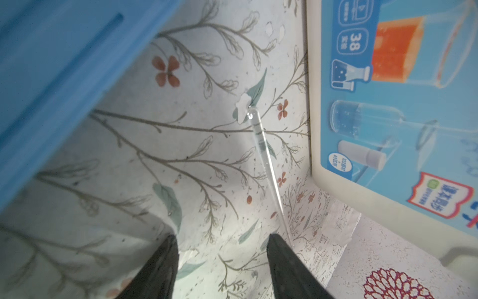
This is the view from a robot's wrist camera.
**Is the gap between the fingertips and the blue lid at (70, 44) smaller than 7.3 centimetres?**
No.

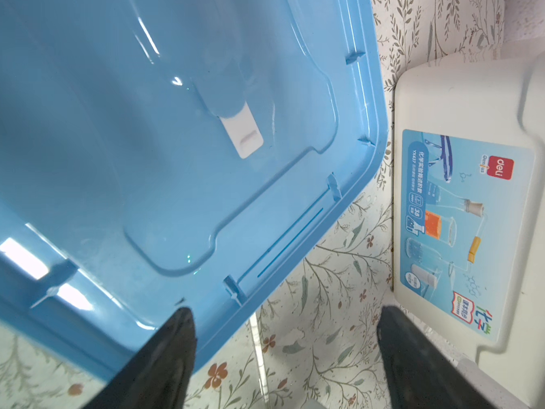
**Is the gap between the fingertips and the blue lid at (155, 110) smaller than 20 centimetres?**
Yes.

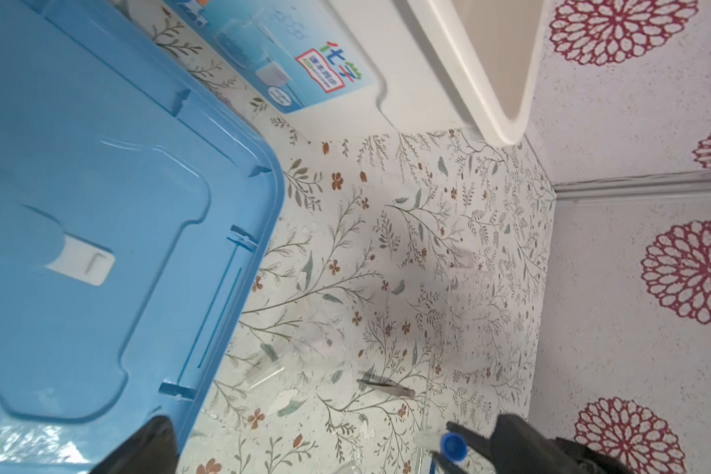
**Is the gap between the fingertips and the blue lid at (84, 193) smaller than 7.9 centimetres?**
No.

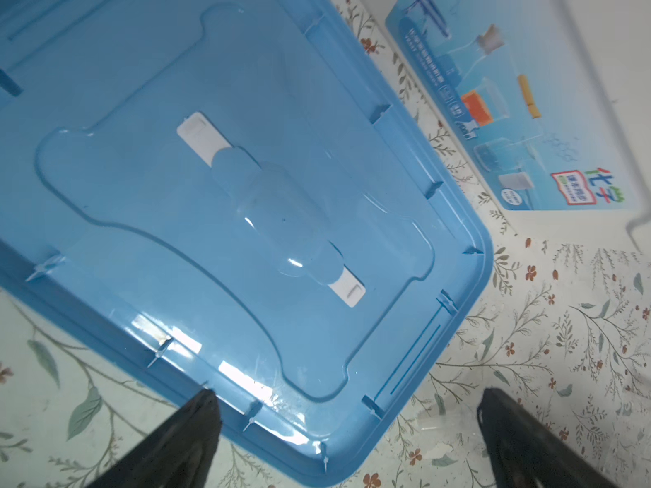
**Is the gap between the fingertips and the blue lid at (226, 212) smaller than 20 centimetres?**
Yes.

